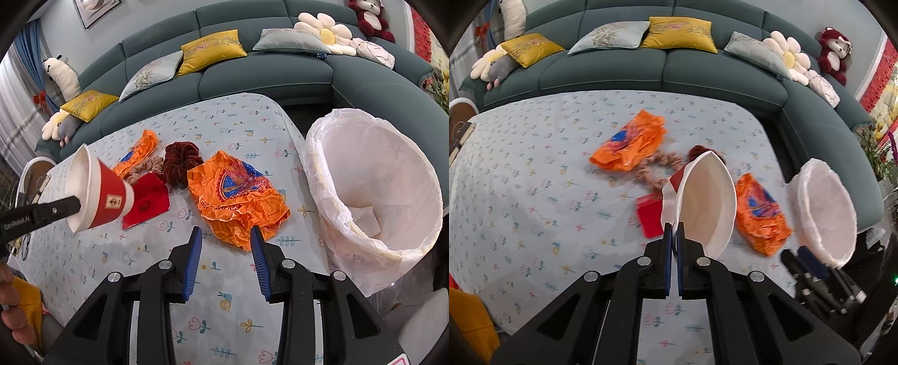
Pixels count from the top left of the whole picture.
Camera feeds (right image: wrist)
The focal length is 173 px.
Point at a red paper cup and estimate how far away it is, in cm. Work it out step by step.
Location: (707, 202)
Edges: (670, 179), (735, 219)
Span in pixels = sqrt((735 - 670)^2 + (219 - 179)^2) = 76 px
True span ≈ 6.4 cm
Depth = focal length * true span / span in pixels = 173 * 6.4 / 76 = 14.6 cm
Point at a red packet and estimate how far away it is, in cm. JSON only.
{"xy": [650, 216], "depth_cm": 20.5}
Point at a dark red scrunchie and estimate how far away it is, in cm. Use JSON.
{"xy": [697, 150], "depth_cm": 27.6}
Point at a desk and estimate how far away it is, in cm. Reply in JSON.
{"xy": [532, 180], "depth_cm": 23.4}
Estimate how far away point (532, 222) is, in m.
0.197
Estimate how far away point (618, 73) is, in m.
0.663
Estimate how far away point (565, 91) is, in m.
0.680
